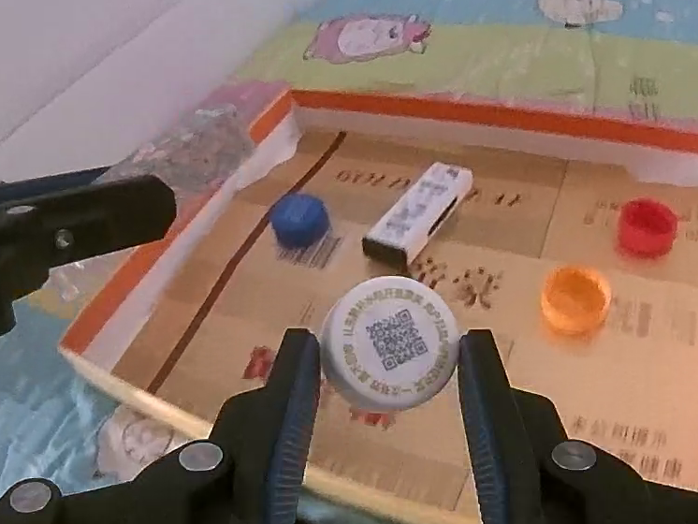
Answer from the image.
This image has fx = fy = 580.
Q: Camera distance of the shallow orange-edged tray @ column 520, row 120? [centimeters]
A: Roughly 32.5 centimeters from the viewpoint.
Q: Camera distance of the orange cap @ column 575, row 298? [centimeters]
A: Roughly 24.2 centimeters from the viewpoint.
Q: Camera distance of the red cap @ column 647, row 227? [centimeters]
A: Roughly 26.8 centimeters from the viewpoint.
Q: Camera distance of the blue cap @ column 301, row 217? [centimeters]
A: Roughly 29.3 centimeters from the viewpoint.
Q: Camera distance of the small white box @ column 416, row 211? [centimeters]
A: Roughly 28.8 centimeters from the viewpoint.
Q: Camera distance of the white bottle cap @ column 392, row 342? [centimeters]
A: Roughly 11.8 centimeters from the viewpoint.
